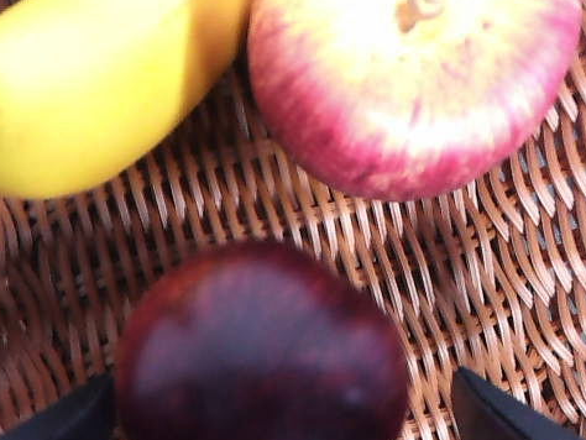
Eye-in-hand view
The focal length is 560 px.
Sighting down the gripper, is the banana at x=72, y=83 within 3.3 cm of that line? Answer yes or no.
no

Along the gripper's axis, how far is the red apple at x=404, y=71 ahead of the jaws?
About 0.7 cm.

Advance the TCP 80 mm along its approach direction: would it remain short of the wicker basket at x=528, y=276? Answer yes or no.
no

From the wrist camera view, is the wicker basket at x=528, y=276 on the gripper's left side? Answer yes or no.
no

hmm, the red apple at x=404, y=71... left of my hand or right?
Right, as far as I can tell.

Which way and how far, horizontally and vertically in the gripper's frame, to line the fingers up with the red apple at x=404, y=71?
It's 2.2 cm right and 6.6 cm up.

